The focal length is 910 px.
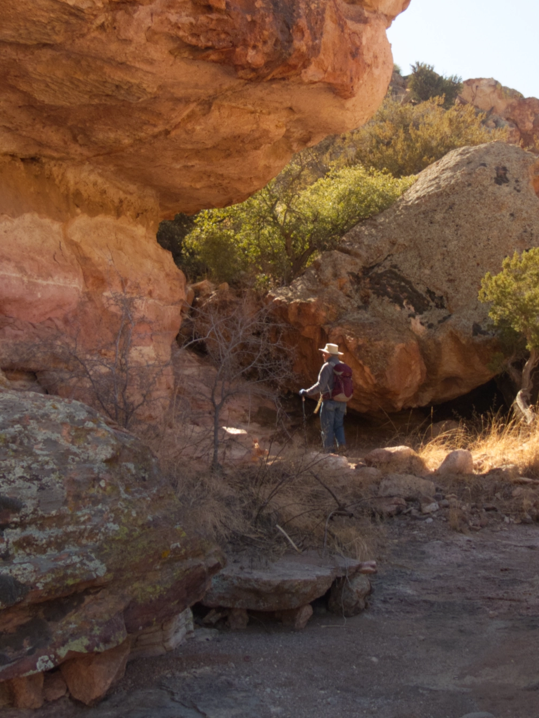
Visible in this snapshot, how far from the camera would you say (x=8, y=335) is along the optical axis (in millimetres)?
6872

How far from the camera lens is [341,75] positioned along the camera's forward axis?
726 cm

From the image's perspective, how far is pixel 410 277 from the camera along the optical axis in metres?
12.0

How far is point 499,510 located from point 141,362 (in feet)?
10.7

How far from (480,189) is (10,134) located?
285 inches

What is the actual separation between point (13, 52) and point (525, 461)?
5738mm

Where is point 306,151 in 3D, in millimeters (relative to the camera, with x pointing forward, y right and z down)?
(17725, 732, -4106)

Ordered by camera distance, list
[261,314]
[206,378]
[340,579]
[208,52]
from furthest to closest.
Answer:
[206,378] > [261,314] > [208,52] > [340,579]

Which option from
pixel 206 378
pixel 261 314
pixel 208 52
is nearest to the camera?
pixel 208 52

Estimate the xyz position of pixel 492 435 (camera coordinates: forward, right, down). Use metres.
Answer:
(9.85, 2.38, 0.79)

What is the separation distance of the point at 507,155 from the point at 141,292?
657cm

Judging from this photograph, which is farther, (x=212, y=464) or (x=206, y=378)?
(x=206, y=378)

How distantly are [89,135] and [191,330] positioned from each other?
5.49 m

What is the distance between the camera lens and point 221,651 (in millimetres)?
4474

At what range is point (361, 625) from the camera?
509cm

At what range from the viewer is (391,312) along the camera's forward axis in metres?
11.6

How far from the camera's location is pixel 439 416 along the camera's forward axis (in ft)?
39.9

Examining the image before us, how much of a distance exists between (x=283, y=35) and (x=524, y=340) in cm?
575

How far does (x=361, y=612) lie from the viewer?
5294 mm

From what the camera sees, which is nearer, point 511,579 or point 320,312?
point 511,579

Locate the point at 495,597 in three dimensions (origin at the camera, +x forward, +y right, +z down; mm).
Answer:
(5606, 1338, 1390)

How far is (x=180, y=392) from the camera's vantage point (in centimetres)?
892

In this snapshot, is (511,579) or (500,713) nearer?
(500,713)
